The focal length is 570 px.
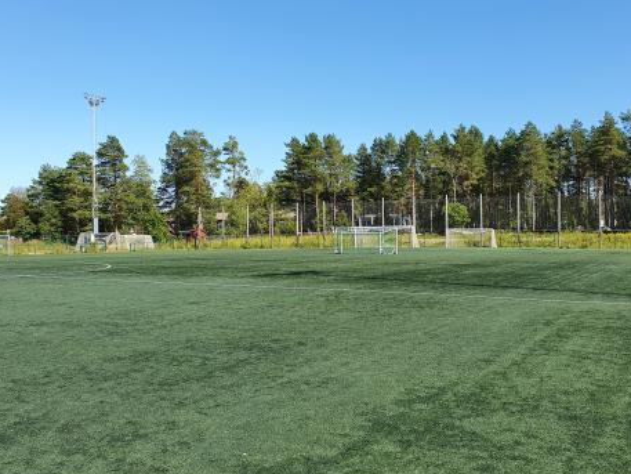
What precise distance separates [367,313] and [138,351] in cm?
297

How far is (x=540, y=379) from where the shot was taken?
3.81 meters

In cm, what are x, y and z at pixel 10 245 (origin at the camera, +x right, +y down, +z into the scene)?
(-1839, 48, 3540)

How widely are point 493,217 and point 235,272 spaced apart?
25.9 metres

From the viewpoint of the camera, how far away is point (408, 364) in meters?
4.34

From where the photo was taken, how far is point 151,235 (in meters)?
44.8

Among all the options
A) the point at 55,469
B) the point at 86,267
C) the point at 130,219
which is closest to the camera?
the point at 55,469

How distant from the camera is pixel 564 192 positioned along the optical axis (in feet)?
239

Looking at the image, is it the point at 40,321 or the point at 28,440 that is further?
the point at 40,321

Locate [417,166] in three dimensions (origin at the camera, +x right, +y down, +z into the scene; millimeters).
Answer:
(13413, -9231, 73832)

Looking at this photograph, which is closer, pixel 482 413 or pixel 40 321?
pixel 482 413

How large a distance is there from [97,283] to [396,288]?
612cm

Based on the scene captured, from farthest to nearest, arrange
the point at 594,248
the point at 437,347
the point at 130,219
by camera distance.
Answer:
the point at 130,219 → the point at 594,248 → the point at 437,347

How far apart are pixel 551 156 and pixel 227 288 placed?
6985 centimetres

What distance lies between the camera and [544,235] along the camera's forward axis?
31.9 m

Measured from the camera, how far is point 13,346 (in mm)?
5351

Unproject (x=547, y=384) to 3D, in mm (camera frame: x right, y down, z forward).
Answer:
(1516, 965, 3673)

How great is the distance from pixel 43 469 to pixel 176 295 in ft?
22.4

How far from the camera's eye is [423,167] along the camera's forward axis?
73801 millimetres

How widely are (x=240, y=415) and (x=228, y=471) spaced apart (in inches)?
29.4

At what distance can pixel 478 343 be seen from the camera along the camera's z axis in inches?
199

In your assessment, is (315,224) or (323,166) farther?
(323,166)

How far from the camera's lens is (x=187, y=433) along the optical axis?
9.74 ft
